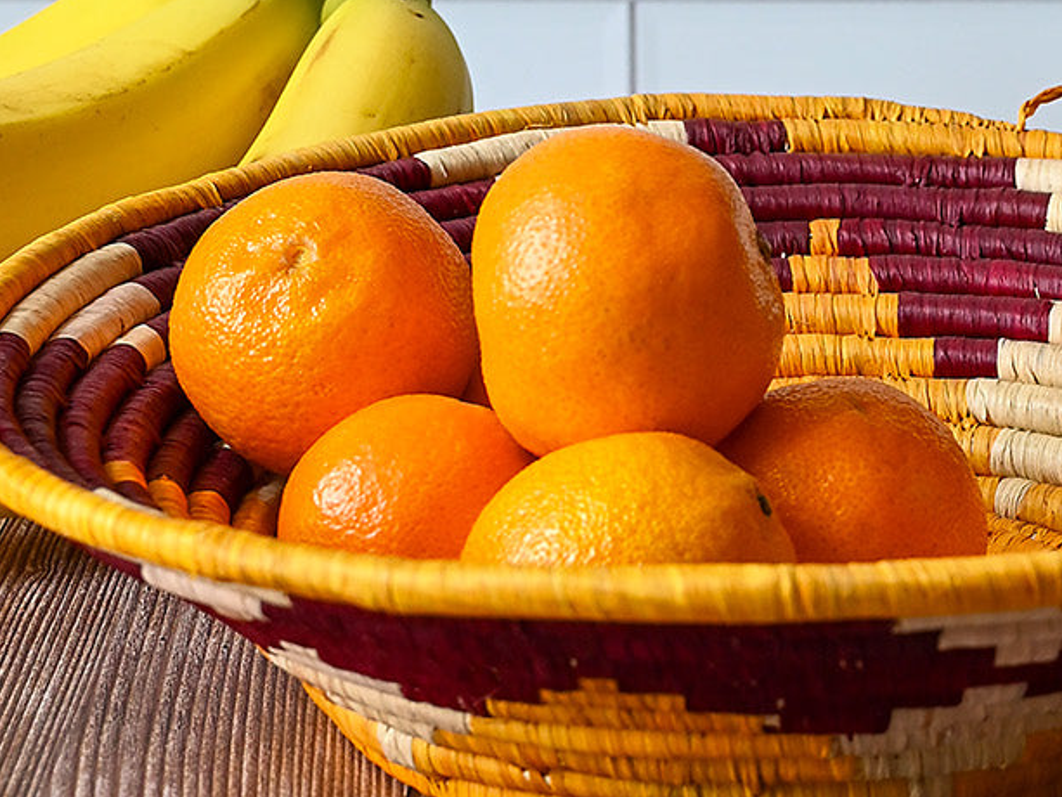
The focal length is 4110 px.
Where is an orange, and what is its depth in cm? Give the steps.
Pixel: (628, 508)
Edge pixels: (482, 511), (771, 508)
Size in pixels = √((771 - 482)² + (511 - 508)²) = 289 px
Real size ≈ 5.1 cm
Depth = focal length × real size / size in pixels = 4110 × 5.1 / 289 = 72.5 cm
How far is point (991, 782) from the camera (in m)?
0.75
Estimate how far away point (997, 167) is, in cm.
92.6
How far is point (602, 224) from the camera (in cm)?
76.7
